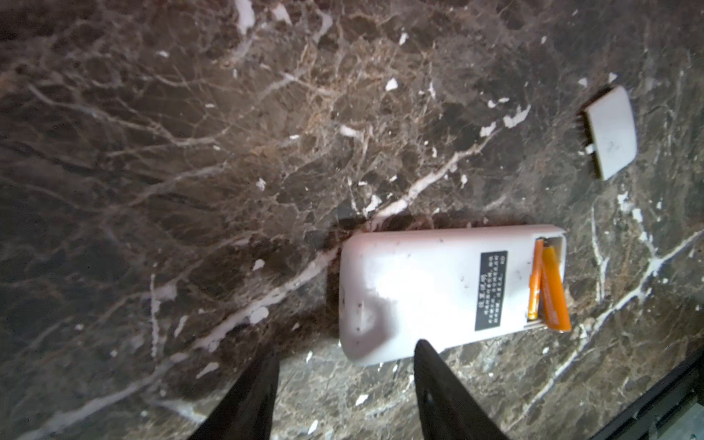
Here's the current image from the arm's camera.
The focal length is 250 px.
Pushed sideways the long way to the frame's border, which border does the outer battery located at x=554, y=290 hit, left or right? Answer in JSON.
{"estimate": "left"}
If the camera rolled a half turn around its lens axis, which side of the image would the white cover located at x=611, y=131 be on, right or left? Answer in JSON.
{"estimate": "left"}
